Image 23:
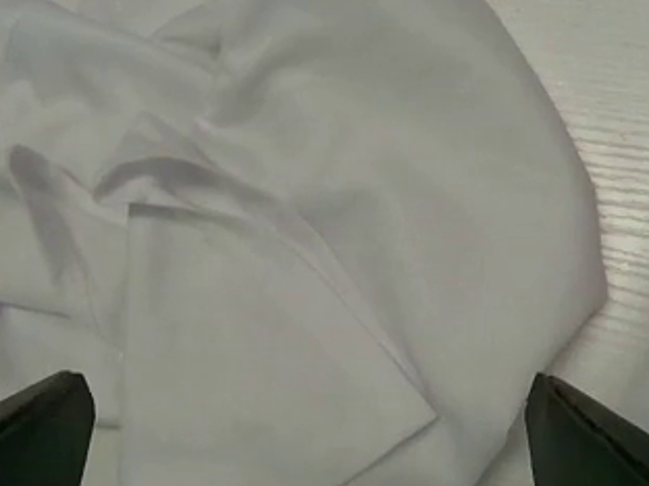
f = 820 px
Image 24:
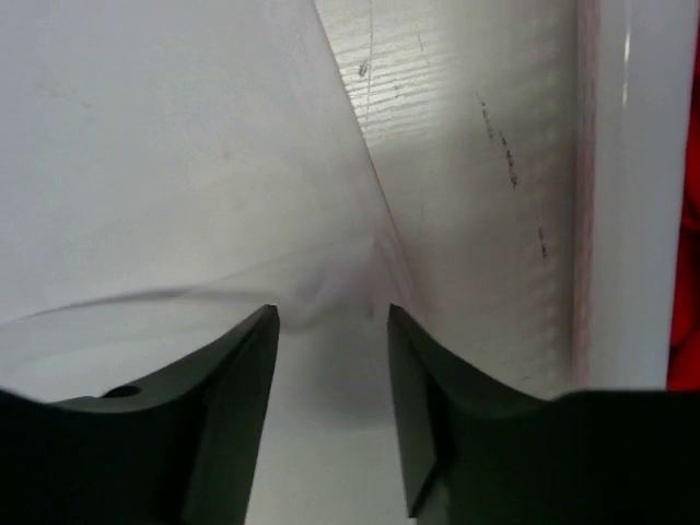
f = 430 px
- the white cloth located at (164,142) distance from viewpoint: 17.4 centimeters
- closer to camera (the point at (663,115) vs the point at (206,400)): The point at (206,400)
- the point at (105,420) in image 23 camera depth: 33.5 centimeters
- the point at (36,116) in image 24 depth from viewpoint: 17.4 centimeters
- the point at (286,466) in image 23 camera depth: 28.5 centimeters
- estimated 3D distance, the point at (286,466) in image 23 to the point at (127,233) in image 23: 10.7 centimeters
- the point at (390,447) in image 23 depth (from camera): 27.7 centimeters
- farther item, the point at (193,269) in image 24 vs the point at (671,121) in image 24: The point at (193,269) in image 24
